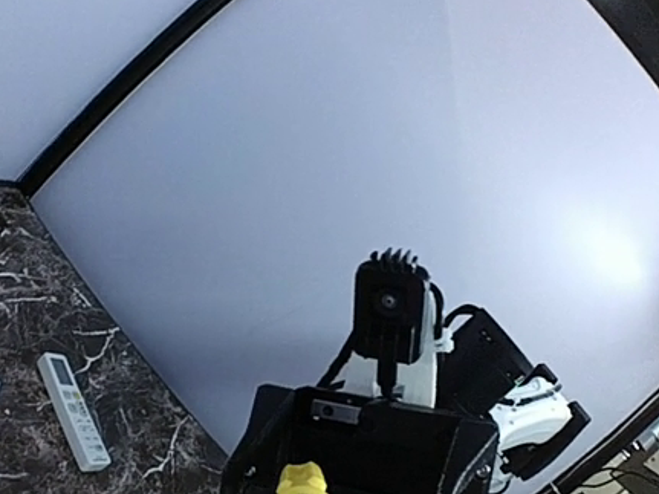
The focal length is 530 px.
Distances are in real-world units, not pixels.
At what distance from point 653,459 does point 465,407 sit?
70.7 cm

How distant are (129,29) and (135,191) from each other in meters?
0.270

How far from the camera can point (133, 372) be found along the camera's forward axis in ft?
2.348

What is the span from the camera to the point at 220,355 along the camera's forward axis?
0.828 m

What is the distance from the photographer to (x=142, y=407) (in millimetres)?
671

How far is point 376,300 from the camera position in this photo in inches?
10.29

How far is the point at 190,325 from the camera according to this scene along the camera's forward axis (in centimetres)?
83.0

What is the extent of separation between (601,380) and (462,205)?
38.3 cm

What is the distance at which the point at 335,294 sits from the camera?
0.815m

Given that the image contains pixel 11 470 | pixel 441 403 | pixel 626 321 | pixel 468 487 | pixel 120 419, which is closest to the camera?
pixel 468 487

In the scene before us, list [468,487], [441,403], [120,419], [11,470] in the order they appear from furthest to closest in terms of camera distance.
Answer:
1. [120,419]
2. [11,470]
3. [441,403]
4. [468,487]

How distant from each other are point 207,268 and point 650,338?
759mm

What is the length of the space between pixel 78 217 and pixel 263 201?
0.336m

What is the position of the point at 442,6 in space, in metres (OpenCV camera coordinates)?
(0.189, -0.390, 0.785)

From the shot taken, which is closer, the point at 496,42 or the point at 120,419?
the point at 120,419

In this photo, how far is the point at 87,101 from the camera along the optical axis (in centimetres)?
80.2

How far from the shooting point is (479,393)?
32.3 cm

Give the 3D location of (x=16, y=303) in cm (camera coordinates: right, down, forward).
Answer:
(-39.4, 7.2, 57.7)

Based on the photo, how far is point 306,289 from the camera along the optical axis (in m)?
0.818

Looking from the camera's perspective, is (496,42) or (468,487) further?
(496,42)

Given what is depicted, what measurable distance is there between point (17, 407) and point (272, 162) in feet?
1.709

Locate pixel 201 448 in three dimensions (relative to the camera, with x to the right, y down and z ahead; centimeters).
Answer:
(-18.6, 29.8, 71.8)

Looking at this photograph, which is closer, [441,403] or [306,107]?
[441,403]
